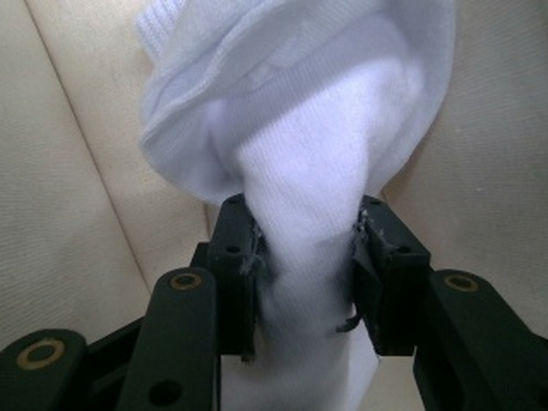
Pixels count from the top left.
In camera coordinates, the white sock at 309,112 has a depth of 3.4 in.
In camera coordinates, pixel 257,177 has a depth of 3.5 in.
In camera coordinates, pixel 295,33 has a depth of 3.4 in.
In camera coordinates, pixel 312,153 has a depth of 3.4 in.
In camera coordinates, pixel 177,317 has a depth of 2.4 in.
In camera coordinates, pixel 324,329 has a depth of 3.4 in.
